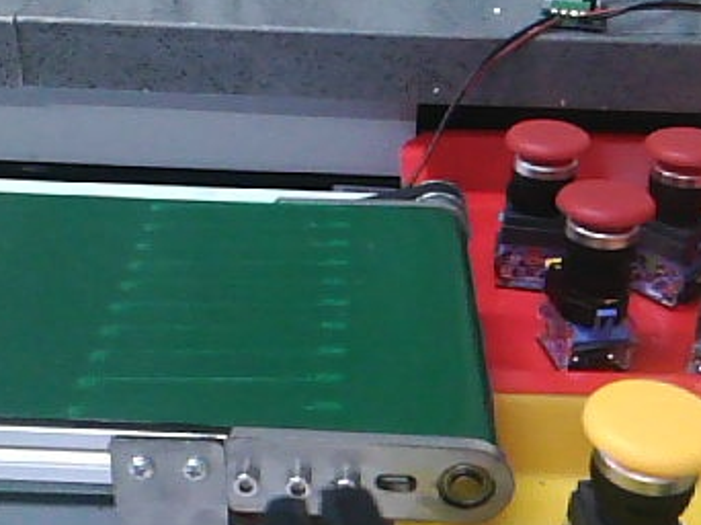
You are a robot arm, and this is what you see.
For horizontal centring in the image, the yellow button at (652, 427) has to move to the left.
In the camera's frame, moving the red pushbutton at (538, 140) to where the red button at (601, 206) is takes 0.01 meters to the right, 0.04 meters down and 0.06 meters back.
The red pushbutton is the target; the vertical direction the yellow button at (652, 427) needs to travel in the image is up.
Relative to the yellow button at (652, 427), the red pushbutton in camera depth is farther.
